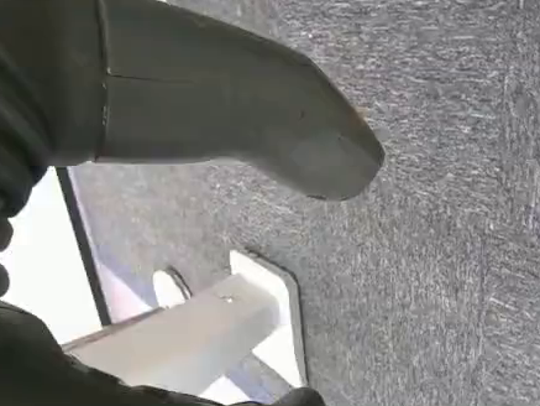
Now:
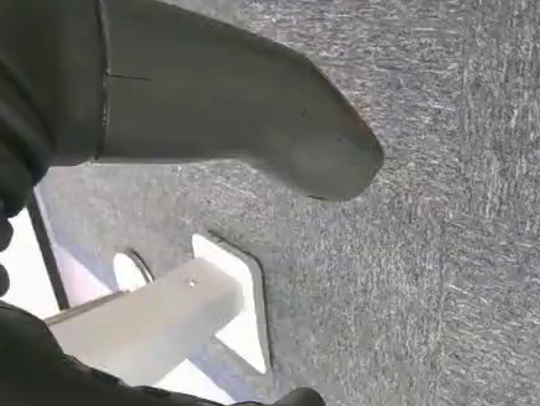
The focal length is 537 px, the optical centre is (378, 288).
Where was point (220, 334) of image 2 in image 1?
[256, 351]
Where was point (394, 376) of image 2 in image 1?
[433, 393]
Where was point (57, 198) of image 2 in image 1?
[100, 218]
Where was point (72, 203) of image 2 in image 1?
[115, 223]
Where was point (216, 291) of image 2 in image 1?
[252, 307]
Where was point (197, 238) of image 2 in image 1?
[234, 255]
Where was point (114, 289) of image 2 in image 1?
[154, 306]
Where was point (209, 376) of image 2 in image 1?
[246, 393]
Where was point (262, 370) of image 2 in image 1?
[298, 387]
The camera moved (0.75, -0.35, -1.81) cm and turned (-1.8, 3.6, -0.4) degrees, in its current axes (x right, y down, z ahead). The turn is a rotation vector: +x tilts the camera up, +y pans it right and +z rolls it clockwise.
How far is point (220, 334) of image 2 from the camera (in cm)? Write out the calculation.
Same point in image 1: (256, 351)
Lens distortion: small
With the camera's turn undone = (256, 351) rotated by (1.8, -3.6, 0.4) degrees = (220, 334)
Shift in x = 220 - 220 = 0 px, too small to triangulate
Depth by eye ≈ 136.0 cm
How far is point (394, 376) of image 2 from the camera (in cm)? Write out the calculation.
Same point in image 1: (433, 393)
Lens distortion: small
With the camera's turn undone = (433, 393) rotated by (1.8, -3.6, 0.4) degrees = (398, 375)
Shift in x = 398 - 394 = 4 px, too small to triangulate
Depth by eye ≈ 101.1 cm
